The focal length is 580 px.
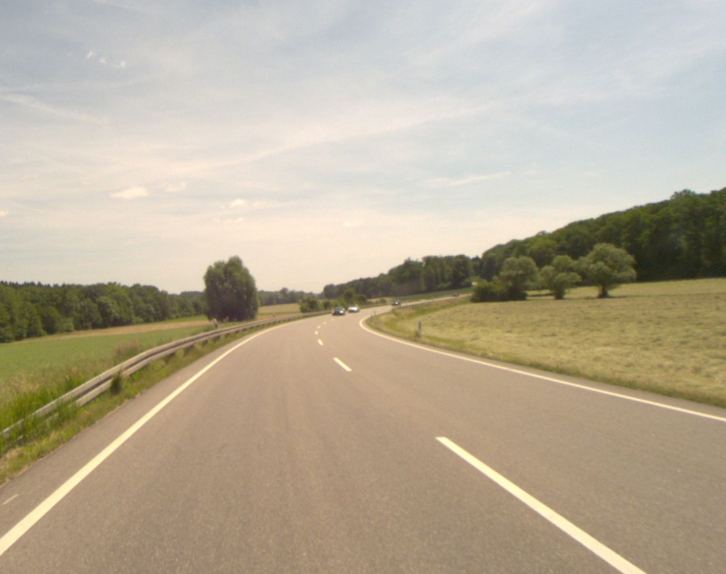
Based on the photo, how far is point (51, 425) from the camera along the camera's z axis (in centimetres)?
681

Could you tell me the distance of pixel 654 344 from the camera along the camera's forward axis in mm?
31751

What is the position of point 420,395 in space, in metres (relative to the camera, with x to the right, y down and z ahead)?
(0.96, 2.09, 11.45)

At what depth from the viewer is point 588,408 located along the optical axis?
10.1m

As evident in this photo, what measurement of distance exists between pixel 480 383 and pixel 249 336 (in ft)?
76.2

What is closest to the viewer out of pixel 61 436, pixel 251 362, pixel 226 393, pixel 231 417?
pixel 61 436

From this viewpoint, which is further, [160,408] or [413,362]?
[413,362]

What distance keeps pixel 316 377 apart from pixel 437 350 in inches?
405

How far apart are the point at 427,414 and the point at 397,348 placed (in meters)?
15.4

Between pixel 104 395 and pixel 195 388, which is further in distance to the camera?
pixel 195 388

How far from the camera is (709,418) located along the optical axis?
9301 millimetres

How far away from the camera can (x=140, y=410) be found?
30.5 ft

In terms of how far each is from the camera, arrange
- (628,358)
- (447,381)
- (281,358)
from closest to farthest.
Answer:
(447,381) < (281,358) < (628,358)

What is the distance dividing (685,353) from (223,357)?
19.4 m

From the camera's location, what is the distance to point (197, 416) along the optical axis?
8894 mm

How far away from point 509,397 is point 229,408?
5176 millimetres

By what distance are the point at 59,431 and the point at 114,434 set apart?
78 centimetres

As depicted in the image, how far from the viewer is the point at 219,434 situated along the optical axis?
7.57 meters

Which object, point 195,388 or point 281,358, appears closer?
point 195,388

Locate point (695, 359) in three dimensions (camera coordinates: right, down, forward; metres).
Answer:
(11.83, 2.76, 24.06)

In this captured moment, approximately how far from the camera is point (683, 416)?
954cm

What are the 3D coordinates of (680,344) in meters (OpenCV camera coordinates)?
(14.64, 2.86, 31.11)

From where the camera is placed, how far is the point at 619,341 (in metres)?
33.4
